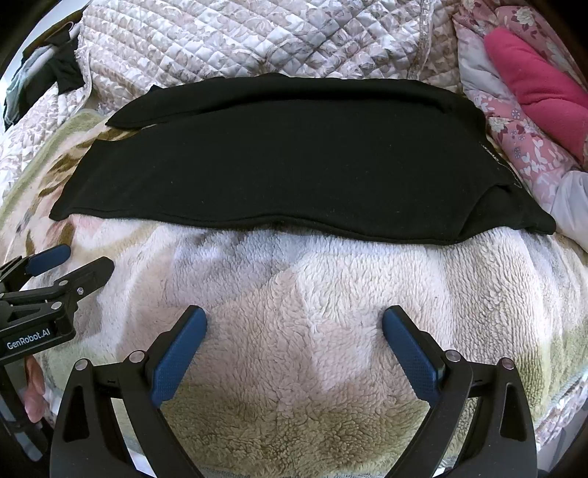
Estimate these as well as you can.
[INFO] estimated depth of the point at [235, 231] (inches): 5
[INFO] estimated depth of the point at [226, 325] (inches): 4
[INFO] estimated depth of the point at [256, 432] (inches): 3
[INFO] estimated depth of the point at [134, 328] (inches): 4
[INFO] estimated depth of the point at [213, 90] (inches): 9
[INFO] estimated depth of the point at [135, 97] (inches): 14
